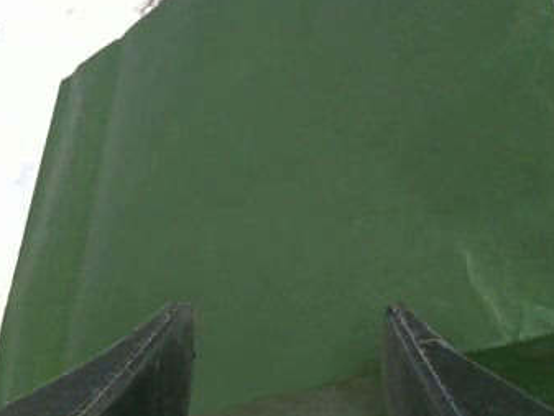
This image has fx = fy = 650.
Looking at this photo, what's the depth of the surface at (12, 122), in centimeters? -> 41.1 cm
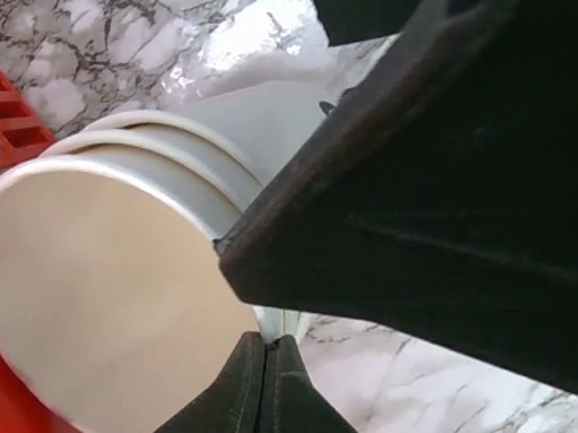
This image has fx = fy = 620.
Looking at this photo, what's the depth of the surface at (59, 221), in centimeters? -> 17.2 cm
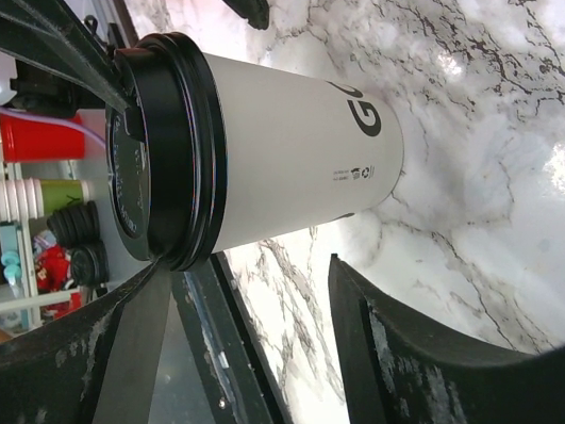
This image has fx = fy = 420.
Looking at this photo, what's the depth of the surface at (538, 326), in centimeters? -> 15.8 cm
